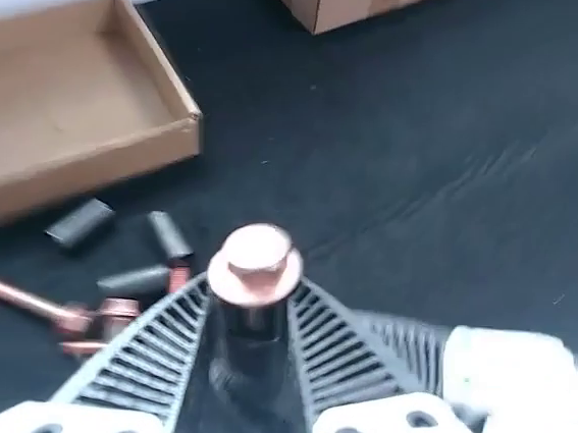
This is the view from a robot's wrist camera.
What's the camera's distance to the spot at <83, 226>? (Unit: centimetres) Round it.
30 centimetres

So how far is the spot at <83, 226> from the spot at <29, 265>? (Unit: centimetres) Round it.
4 centimetres

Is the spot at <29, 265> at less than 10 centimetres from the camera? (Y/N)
N

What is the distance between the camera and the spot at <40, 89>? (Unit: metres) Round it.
0.38 metres

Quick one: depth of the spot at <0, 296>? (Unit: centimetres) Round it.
28 centimetres

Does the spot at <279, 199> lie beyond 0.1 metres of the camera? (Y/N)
Y

